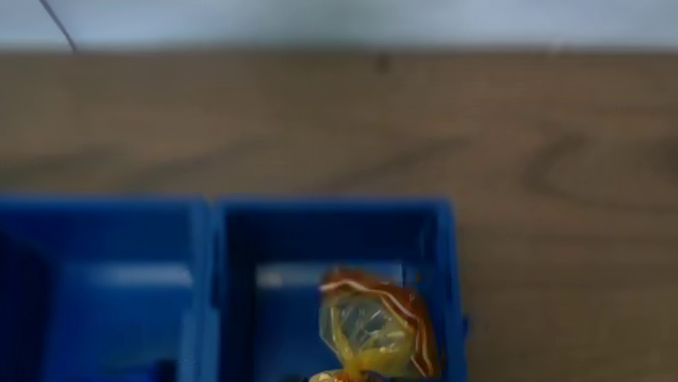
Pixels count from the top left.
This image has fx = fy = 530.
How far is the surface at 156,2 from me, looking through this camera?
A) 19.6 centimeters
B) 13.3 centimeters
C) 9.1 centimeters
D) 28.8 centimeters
D)
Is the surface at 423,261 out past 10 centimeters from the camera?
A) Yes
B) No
A)
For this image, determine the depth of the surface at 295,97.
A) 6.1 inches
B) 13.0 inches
B)
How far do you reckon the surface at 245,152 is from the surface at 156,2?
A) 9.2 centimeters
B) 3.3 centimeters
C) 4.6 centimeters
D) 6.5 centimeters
A)
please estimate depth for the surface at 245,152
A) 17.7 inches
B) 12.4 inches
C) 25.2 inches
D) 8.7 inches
B)
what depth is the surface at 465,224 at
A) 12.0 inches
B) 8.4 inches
A)
